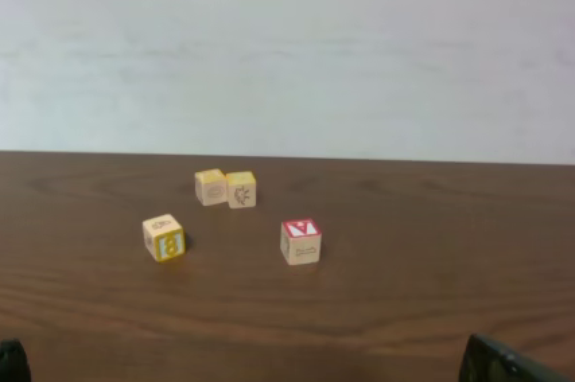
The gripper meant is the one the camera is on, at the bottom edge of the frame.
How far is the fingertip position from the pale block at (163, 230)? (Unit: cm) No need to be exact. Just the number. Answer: 31
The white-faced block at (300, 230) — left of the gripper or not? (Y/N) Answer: N
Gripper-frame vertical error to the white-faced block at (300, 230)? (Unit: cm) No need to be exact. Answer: down: 10
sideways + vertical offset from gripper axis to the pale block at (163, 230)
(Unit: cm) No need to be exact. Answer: left: 7, down: 11
